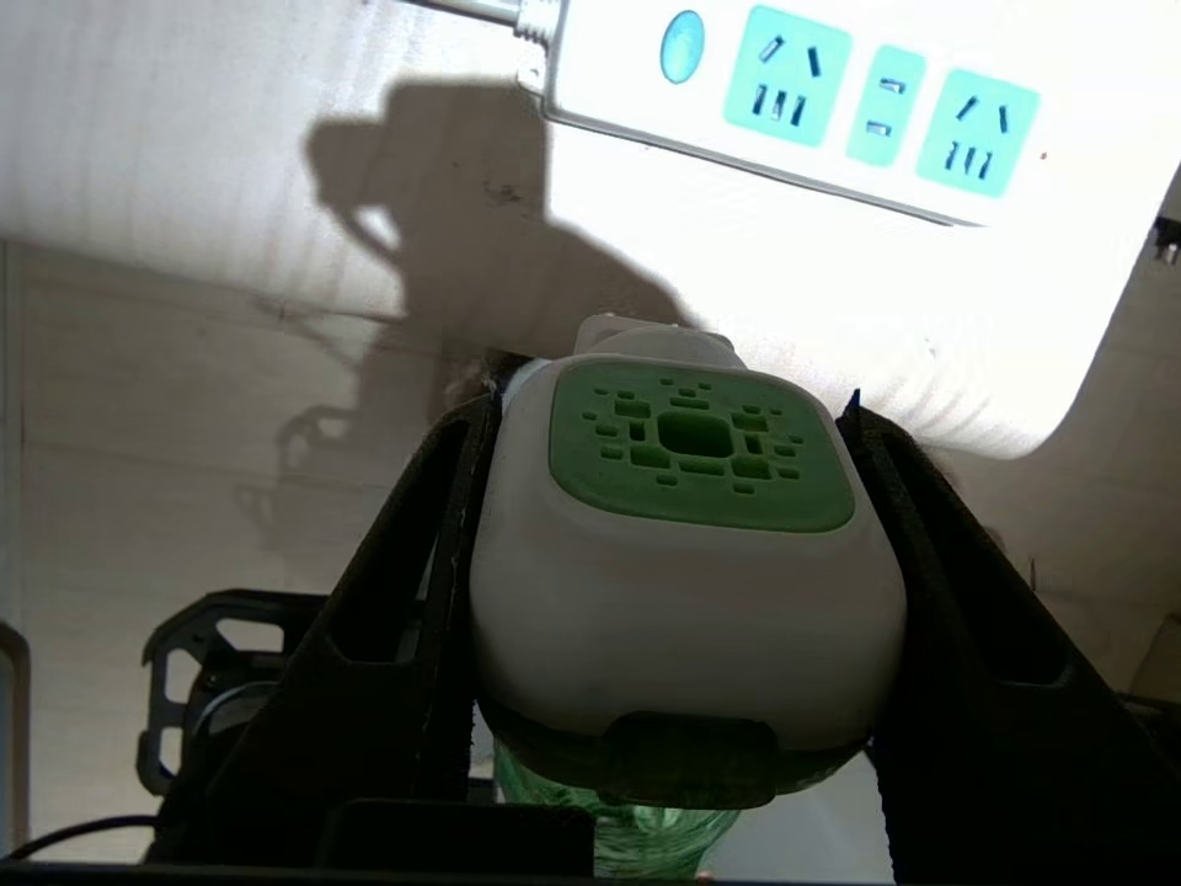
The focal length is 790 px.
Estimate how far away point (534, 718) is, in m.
0.078
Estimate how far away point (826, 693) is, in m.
0.076
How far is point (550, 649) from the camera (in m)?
0.075
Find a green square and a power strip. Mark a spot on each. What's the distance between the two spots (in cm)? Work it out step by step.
Green square: at (683, 444), depth ≈ 9.2 cm
Power strip: at (864, 100), depth ≈ 25.4 cm
Offset across the image ≈ 13.6 cm
Depth offset = 25.4 - 9.2 = 16.2 cm
Distance = √(offset across the image² + depth offset²) = √(13.6² + 16.2²) = 21.2 cm
